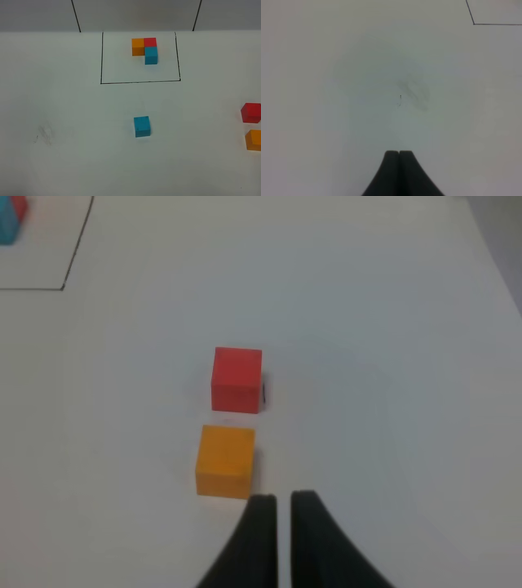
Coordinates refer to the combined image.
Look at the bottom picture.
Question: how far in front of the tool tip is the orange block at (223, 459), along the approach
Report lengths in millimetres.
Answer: 216

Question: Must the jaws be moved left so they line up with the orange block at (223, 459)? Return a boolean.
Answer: True

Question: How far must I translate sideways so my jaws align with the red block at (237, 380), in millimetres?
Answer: left: 14

